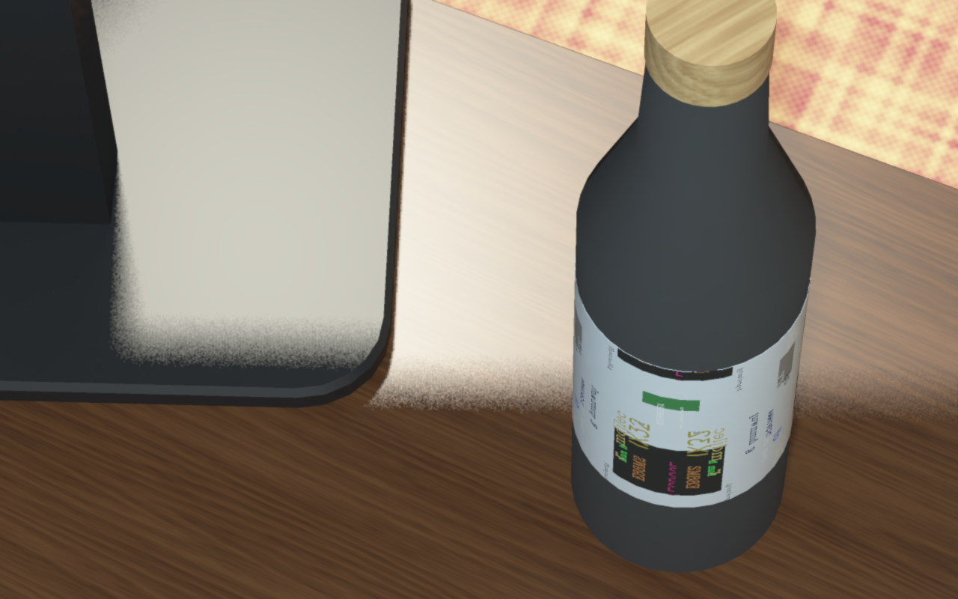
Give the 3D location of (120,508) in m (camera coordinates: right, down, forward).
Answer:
(-0.101, 0.059, 1.060)

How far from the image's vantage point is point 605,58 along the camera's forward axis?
44.63 inches

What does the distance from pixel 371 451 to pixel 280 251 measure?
66 millimetres

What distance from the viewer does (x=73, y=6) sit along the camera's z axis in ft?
3.297

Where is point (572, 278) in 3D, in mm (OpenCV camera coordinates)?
(27, -6, 1096)

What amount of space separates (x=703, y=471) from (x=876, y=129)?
167 mm

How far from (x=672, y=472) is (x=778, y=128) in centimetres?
16.2

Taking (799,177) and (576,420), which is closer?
(799,177)

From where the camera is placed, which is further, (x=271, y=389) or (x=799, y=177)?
(x=271, y=389)

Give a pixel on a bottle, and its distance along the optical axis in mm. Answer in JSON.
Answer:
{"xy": [690, 299], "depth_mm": 923}

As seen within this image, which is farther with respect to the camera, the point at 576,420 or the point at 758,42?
the point at 576,420

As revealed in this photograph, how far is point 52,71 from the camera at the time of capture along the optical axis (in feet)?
3.366

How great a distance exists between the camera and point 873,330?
3.563 feet

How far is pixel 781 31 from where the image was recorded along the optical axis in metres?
1.138

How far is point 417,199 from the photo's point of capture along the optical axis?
1110 mm

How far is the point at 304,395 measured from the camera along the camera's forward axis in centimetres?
106.8

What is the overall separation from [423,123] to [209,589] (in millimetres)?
164

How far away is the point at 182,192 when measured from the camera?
1100mm
